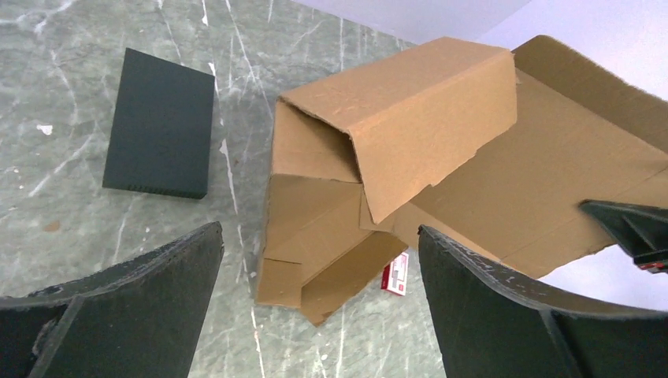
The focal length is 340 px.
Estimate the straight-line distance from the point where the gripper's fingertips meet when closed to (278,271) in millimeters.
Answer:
286

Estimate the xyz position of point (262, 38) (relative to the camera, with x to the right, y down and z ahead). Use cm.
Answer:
(-11.0, -23.8, 52.9)

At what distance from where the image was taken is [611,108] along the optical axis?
29.3 centimetres

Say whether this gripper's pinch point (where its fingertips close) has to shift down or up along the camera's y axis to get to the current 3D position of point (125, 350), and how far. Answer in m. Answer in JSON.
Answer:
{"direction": "down", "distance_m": 0.021}

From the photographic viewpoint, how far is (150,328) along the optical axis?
0.091 m

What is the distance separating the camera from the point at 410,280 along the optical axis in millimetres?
566

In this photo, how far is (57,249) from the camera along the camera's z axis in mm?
310

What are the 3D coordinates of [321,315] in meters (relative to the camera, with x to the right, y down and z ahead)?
(-0.014, 0.156, 0.426)

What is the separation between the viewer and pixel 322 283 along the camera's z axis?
44.7cm

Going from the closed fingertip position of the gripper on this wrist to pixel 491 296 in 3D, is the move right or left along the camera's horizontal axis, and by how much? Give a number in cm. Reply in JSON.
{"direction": "right", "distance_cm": 4.4}

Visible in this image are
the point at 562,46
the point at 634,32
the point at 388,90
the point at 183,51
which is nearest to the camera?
the point at 388,90

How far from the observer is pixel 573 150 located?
1.098 feet

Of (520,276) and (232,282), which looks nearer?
(520,276)

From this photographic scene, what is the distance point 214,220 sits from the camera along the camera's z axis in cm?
40.3

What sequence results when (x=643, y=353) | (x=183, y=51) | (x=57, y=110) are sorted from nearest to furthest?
1. (x=643, y=353)
2. (x=57, y=110)
3. (x=183, y=51)

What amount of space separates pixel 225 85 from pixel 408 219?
321 mm

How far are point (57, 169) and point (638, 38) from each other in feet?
2.956

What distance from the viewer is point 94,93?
365mm

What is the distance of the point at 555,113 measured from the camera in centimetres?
31.8

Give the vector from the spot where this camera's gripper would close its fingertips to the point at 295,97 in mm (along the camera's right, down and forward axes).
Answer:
(-17, -77, 65)

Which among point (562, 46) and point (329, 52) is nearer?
point (562, 46)

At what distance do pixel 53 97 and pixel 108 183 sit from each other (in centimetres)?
10.8

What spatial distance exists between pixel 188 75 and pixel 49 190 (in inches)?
7.51

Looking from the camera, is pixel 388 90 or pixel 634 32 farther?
pixel 634 32

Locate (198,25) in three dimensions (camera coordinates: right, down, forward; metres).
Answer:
(-0.186, -0.230, 0.468)

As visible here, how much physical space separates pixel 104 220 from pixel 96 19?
0.783ft

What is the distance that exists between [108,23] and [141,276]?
0.436 metres
